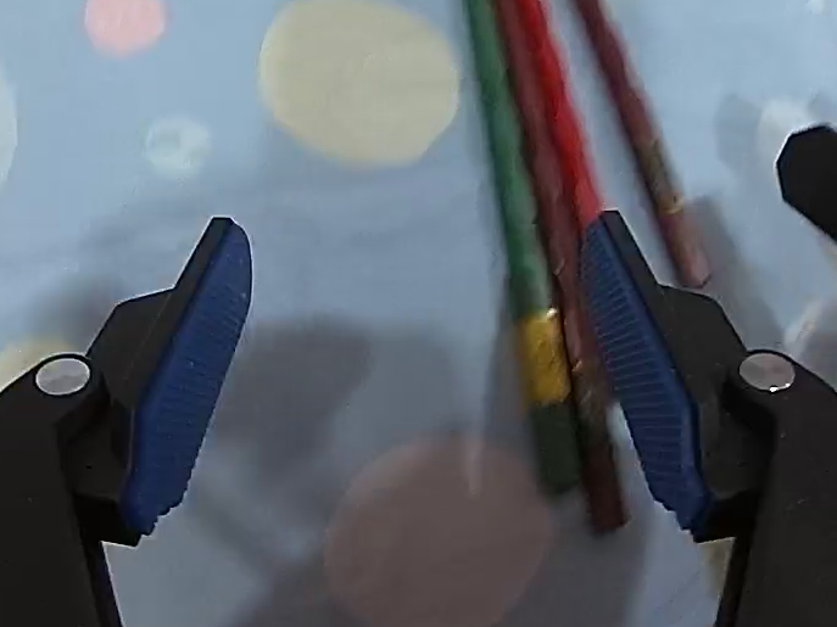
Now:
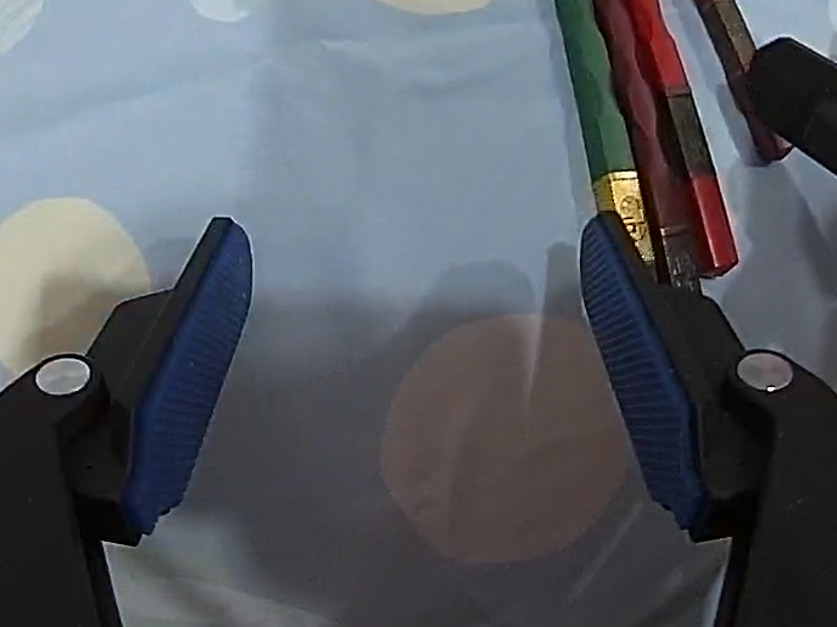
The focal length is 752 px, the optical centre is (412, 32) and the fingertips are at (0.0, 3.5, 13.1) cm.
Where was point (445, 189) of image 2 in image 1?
[382, 328]
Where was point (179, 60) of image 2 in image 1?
[137, 210]
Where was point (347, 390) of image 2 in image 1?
[295, 497]
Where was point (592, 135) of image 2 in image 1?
[517, 279]
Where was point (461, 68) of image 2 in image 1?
[398, 218]
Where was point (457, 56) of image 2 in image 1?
[395, 206]
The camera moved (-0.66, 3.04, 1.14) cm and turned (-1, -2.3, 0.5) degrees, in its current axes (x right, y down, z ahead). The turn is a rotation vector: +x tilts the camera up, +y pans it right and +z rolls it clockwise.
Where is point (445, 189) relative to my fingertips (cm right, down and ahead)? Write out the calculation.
Same point in image 1: (382, 328)
Lens distortion: too large to triangulate
Depth ≈ 13.8 cm
Right of the camera = (x - centre x) * depth / focal length = (445 - 412) * 13.8 / 752 = 0.6 cm
Down from the camera = (y - centre y) * depth / focal length = (189 - 32) * 13.8 / 752 = 2.9 cm
Offset = (right, down, depth) - fingertips = (0.6, 2.9, 13.8) - (0.0, 3.5, 13.1) = (0.6, -0.6, 0.7) cm
Between the fingers? maybe
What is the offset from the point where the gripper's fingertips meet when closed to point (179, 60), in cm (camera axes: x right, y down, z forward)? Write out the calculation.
Same point in image 1: (137, 210)
Lens distortion: too large to triangulate
Depth ≈ 14.1 cm
Right of the camera = (x - centre x) * depth / focal length = (179 - 412) * 14.1 / 752 = -4.4 cm
Down from the camera = (y - centre y) * depth / focal length = (60 - 32) * 14.1 / 752 = 0.5 cm
Offset = (right, down, depth) - fingertips = (-4.4, 0.5, 14.1) - (0.0, 3.5, 13.1) = (-4.4, -3.0, 1.0) cm
Between the fingers? no
